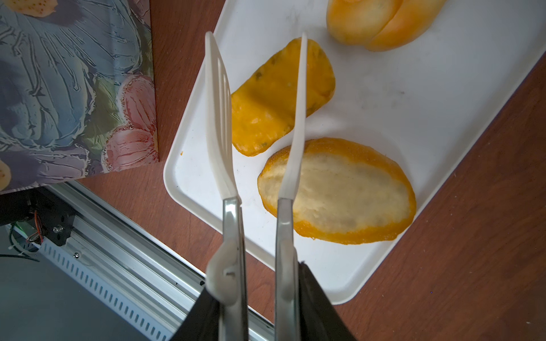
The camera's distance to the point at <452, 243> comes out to 193 mm.
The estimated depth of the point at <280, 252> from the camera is 78 mm.
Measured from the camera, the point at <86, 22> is 167 mm away.
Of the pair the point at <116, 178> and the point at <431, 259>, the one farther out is the point at <116, 178>.
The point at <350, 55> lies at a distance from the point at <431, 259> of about 213 mm.
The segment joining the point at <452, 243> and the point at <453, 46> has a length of 174 mm.
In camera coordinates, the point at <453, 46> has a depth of 168 mm.
